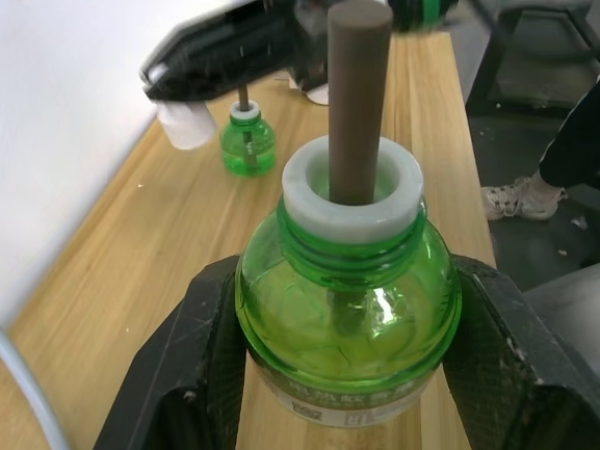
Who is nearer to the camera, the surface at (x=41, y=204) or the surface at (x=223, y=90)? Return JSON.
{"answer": "surface at (x=223, y=90)"}
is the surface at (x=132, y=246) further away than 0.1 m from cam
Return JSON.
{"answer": true}
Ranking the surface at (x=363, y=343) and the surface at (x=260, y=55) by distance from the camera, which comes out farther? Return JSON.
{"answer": "surface at (x=260, y=55)"}
